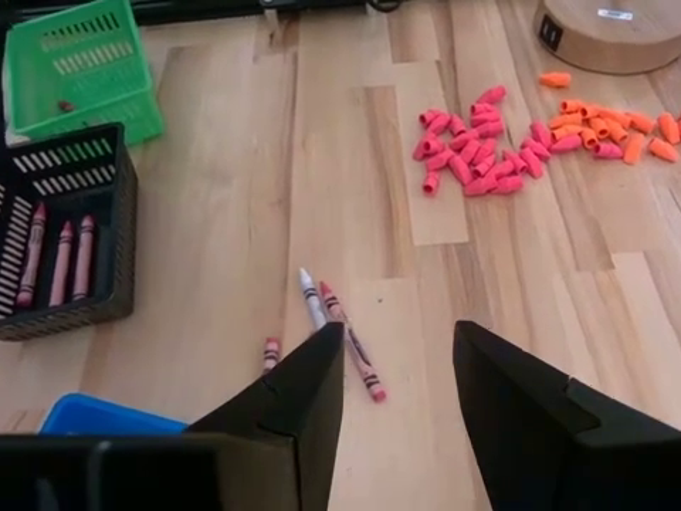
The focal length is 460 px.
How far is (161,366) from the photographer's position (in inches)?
12.33

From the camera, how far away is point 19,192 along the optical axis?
0.373m

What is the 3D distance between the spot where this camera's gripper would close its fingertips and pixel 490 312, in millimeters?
218

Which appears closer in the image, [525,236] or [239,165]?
[525,236]

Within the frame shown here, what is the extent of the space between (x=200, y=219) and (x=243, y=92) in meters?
0.147

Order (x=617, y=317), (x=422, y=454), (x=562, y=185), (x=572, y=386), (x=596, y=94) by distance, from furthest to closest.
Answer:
(x=596, y=94) → (x=562, y=185) → (x=617, y=317) → (x=422, y=454) → (x=572, y=386)

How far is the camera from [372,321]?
31.4cm

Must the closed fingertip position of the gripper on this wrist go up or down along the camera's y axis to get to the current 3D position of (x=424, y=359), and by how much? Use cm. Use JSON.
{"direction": "down", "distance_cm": 4.8}

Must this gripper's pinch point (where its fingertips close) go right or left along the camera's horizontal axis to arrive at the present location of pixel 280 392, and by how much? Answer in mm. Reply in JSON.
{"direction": "left", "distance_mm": 24}

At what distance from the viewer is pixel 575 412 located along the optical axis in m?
0.062

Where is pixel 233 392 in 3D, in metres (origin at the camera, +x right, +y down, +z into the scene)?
(-0.069, 0.088, 0.299)

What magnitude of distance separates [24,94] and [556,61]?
47.8 centimetres

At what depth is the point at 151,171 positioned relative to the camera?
1.330ft

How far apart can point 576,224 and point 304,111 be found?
25.2 cm

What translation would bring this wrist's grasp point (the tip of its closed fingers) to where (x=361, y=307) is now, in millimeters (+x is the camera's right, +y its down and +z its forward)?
(0, 16, 211)

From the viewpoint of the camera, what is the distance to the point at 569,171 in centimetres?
36.0

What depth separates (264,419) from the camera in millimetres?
62

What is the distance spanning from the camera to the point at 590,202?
343mm

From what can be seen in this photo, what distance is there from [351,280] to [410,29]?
0.963ft

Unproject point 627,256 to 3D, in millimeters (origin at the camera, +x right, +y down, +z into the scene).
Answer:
(204, 0, 317)

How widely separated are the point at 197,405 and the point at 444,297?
0.582 ft

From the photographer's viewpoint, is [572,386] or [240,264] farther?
[240,264]

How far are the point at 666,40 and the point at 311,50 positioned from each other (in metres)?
0.321

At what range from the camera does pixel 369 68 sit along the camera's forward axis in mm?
446

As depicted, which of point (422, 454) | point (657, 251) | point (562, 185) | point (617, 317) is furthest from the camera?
point (562, 185)

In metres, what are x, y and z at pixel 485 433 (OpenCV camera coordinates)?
(0.027, 0.033, 0.085)

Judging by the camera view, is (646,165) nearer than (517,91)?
Yes
